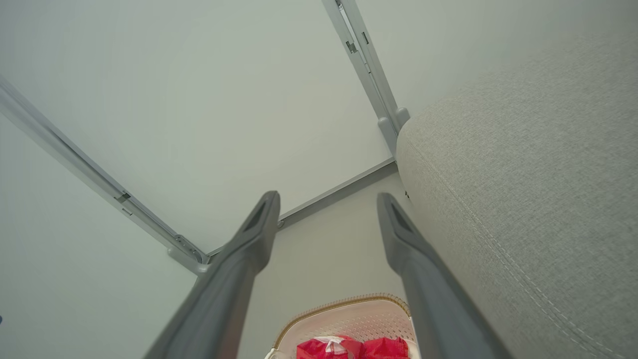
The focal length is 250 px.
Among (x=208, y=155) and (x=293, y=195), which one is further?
(x=293, y=195)

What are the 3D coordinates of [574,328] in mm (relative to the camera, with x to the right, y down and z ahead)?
(186, 109, 165)

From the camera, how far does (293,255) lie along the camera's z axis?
0.910 m

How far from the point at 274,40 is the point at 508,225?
0.724 metres

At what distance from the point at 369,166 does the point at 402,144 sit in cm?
42.8

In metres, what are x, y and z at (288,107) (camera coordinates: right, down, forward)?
(-0.098, -0.236, 0.805)

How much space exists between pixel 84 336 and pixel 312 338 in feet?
1.962

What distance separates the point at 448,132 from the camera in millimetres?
381

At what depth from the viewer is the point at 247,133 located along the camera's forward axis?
84.1 cm

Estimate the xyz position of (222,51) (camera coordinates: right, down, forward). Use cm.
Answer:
(-28.4, -37.7, 71.3)

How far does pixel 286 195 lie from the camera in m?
0.968

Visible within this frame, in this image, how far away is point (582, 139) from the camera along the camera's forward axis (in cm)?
23.3

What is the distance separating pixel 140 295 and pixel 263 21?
92.1cm

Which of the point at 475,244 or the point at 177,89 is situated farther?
the point at 177,89

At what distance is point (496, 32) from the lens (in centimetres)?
70.8

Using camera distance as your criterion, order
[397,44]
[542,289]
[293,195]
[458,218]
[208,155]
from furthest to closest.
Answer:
[293,195] > [208,155] > [397,44] > [458,218] > [542,289]

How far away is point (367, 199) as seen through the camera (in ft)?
3.013

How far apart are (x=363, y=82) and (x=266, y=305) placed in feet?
2.585

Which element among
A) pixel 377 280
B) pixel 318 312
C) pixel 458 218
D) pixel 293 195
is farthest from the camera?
pixel 293 195

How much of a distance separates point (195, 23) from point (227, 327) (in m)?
0.841

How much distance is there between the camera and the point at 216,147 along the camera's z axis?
0.860 meters

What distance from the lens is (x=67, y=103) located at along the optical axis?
754mm

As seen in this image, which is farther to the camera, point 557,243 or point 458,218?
point 458,218
